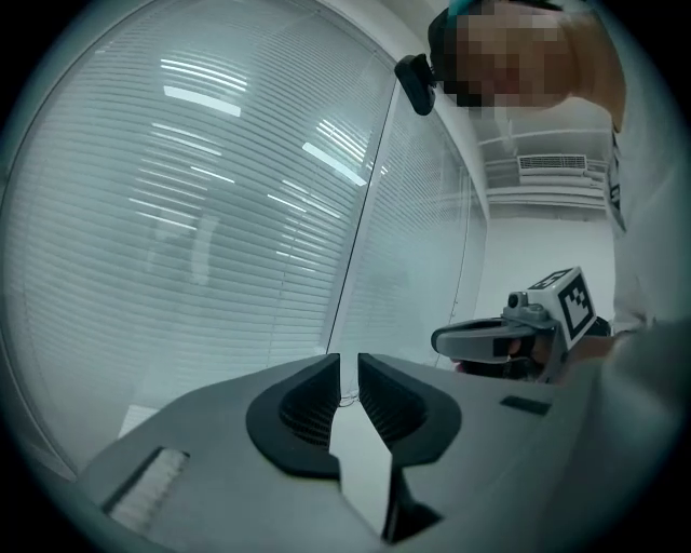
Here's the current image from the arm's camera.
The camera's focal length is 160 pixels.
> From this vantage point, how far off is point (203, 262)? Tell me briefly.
Point (203, 262) sits 270 millimetres from the camera.
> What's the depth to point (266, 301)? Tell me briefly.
The distance between the lens and point (266, 301) is 367 millimetres.
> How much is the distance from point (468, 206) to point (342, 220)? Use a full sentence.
The real-world distance between point (468, 206) and point (342, 220) is approximately 1310 millimetres.
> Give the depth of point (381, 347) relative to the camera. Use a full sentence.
The distance from the camera to point (381, 347) comes out to 653 millimetres.
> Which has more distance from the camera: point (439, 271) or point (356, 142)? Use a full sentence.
From the camera's viewpoint, the farther of point (356, 142) and point (439, 271) is point (439, 271).
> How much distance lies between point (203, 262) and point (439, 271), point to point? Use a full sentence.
Point (439, 271) lies at a distance from point (203, 262) of about 1035 millimetres.
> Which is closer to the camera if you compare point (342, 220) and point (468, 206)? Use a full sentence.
Weighing point (342, 220) against point (468, 206) for camera distance, the nearer is point (342, 220).
